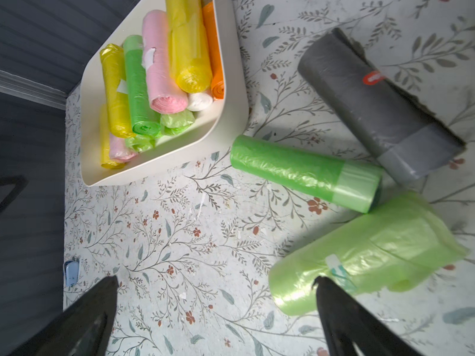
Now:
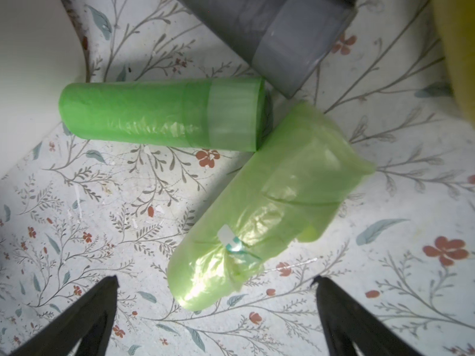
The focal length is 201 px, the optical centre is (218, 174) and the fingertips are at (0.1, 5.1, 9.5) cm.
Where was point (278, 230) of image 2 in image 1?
[377, 271]
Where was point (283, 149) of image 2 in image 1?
[392, 217]
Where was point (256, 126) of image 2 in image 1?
[373, 197]
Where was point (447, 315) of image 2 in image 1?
out of view
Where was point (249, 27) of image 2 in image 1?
[383, 140]
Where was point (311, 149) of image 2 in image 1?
[417, 224]
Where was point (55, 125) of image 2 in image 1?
[208, 152]
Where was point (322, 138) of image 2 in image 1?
[427, 219]
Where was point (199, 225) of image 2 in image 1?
[305, 250]
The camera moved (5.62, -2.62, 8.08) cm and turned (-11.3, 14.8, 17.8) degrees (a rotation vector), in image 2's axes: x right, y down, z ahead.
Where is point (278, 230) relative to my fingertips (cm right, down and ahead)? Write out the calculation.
Same point in image 1: (377, 271)
Lens distortion: small, but non-square pixels can throw off triangulation
Estimated depth ≈ 10.7 cm
Right of the camera ≈ 3.2 cm
Down from the camera ≈ 2.8 cm
From the fingertips = (right, down, depth) - fingertips = (3.2, 2.8, 10.7) - (0.1, 5.1, 9.5) = (3.1, -2.3, 1.2) cm
If I closed now, would that point be between the fingertips? no
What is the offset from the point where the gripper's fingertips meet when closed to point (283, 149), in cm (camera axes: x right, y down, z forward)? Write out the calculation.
Same point in image 1: (392, 217)
Lens distortion: small
Without the rotation = (392, 217) rotated by (11.3, -14.8, -17.8) degrees = (315, 135)
Disparity in x = 315 - 283 = 32 px
Pixels from centre = 315 - 218 = 97 px
Depth = (focal length × move right - pixels from centre × move ahead) / disparity = (201 × 5.62 - 97 × 8.08) / 32 = (1129.62 - 783.76) / 32 = 345.86 / 32 = 10.8 cm
Right of the camera = (x - centre x) × depth / focal length = (283 - 218) × 10.8 / 201 = 3.5 cm
Down from the camera = (y - centre y) × depth / focal length = (149 - 174) × 10.8 / 201 = -1.3 cm
From the fingertips = (right, down, depth) - fingertips = (3.5, -1.3, 10.8) - (0.1, 5.1, 9.5) = (3.4, -6.4, 1.3) cm
If I closed now, would that point be between the fingertips? no
